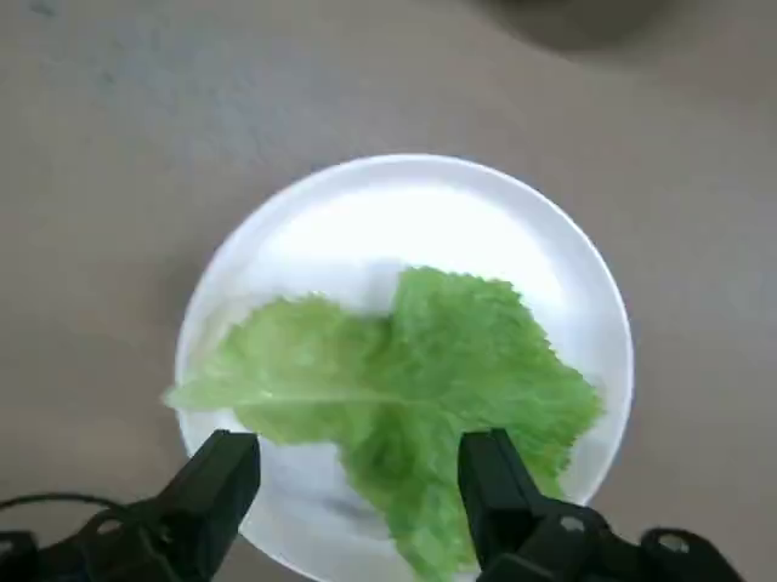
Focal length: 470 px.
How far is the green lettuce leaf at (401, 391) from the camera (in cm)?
20.4
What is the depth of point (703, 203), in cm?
20.8
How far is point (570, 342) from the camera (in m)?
0.204
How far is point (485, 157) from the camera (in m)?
0.198
